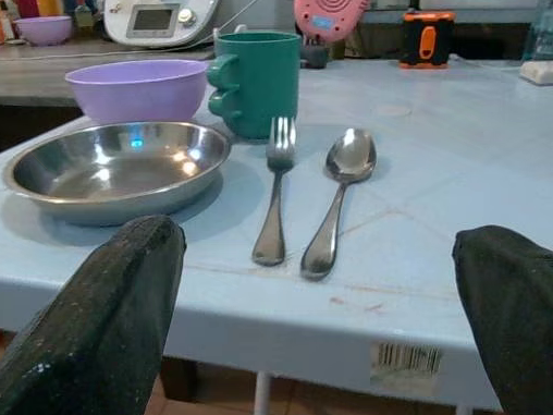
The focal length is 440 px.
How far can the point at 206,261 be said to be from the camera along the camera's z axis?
0.251 metres

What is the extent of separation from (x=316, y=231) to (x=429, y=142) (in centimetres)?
20.0

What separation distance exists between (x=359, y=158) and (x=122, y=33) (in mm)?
834

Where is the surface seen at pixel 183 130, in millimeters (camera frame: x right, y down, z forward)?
(-82, -68, 387)

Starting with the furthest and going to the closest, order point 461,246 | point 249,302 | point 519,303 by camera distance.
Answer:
point 249,302, point 461,246, point 519,303

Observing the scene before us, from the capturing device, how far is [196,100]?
43.3 cm

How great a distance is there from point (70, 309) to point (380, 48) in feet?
2.934

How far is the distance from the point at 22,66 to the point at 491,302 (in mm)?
999

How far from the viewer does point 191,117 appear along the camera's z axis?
44.3 cm

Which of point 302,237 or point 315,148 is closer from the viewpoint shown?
point 302,237

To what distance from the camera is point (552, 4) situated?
68.0 centimetres

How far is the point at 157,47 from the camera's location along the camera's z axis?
3.142ft

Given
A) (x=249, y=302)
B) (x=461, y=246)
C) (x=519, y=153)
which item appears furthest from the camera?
(x=519, y=153)

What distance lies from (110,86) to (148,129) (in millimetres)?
53

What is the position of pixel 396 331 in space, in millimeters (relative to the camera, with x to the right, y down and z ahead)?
(56, 57, 202)

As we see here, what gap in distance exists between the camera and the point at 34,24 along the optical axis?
1103 mm

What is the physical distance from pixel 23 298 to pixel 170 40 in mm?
802

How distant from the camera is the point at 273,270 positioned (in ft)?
0.800

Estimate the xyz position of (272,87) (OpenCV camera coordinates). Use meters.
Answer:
(-0.003, -0.108, 0.396)

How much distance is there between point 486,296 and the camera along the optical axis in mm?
87

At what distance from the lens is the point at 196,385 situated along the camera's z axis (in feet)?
3.217

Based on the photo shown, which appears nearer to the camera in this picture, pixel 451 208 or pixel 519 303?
pixel 519 303

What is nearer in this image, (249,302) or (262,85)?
(249,302)
